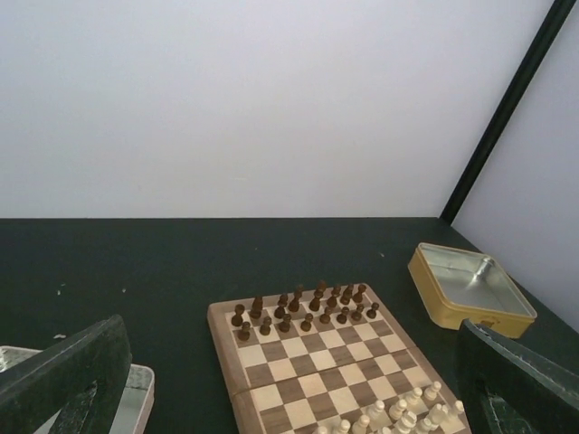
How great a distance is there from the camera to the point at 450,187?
40.13 inches

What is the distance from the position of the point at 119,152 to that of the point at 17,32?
21.7cm

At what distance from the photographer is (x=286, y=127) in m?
0.731

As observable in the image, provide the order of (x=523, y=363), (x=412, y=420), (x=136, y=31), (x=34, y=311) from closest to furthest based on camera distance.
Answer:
(x=523, y=363), (x=412, y=420), (x=34, y=311), (x=136, y=31)

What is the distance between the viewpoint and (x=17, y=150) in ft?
1.914

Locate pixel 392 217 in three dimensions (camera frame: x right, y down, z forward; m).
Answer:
(0.272, -0.005, 0.954)

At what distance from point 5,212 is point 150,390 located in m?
0.488

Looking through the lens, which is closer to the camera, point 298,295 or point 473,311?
point 298,295

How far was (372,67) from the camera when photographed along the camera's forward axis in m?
0.719

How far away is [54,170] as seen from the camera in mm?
621

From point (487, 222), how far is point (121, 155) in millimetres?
906

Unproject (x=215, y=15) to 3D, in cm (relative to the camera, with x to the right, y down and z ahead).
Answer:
(-12.2, -33.1, 57.2)

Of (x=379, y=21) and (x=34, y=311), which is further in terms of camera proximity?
(x=379, y=21)

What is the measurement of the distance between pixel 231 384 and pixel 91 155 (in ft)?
1.542

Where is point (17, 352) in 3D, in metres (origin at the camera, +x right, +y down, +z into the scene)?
(-0.293, 0.143, 0.376)

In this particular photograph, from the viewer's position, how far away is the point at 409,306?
0.652 metres

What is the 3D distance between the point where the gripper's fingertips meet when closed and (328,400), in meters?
0.390

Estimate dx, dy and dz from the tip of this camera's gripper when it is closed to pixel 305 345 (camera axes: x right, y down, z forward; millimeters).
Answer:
(19, 143, 398)

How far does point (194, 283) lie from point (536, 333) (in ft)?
2.124

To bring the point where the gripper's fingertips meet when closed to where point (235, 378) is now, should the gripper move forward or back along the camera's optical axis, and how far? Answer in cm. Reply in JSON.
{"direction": "forward", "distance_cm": 33.3}

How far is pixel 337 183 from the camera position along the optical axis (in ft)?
2.832

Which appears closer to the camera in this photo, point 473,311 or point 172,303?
point 172,303

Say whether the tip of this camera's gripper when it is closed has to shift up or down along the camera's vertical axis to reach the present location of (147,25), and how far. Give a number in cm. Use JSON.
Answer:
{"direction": "up", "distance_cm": 33.4}

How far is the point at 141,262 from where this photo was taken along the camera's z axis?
1.951ft

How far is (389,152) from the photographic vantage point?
2.838 ft

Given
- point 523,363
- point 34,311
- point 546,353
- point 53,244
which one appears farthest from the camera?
point 546,353

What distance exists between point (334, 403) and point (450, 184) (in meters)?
0.781
